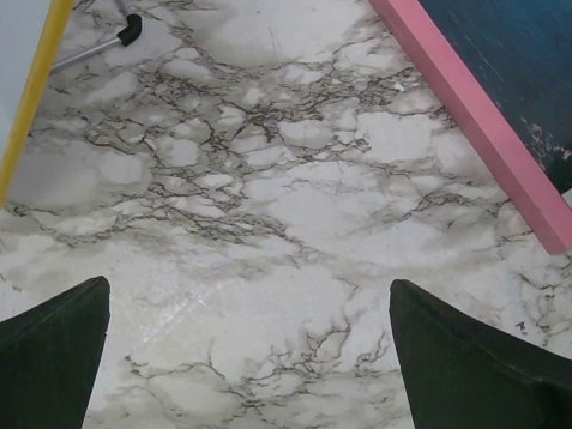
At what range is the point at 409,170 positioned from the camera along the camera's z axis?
349 millimetres

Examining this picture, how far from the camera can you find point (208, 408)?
293 mm

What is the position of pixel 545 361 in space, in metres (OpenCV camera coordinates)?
(0.046, 0.026, 0.084)

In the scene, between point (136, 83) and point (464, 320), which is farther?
point (136, 83)

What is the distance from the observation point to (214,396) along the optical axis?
0.968ft

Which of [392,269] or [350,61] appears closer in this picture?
[392,269]

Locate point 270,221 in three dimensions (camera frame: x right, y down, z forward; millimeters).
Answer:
(-11, 5, 330)

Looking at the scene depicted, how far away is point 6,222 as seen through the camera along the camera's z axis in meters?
0.313

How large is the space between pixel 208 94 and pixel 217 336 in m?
0.177

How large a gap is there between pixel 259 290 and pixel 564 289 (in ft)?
0.708

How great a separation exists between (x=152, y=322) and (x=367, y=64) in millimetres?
250

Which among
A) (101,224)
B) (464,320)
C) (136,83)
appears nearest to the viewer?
(464,320)

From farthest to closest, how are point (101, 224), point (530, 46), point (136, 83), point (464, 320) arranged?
point (530, 46) > point (136, 83) > point (101, 224) > point (464, 320)

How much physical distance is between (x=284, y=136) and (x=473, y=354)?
0.899 feet

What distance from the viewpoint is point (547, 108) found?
360 mm

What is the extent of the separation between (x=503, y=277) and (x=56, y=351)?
12.05 inches

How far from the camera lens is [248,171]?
1.109 feet

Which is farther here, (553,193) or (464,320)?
(553,193)

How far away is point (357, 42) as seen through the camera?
0.375m

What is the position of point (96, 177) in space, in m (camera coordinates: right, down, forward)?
(-0.134, -0.026, 0.327)

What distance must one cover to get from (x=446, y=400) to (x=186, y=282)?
0.234 m

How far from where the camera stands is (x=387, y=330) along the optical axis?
1.038 ft

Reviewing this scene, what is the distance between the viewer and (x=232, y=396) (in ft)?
0.971
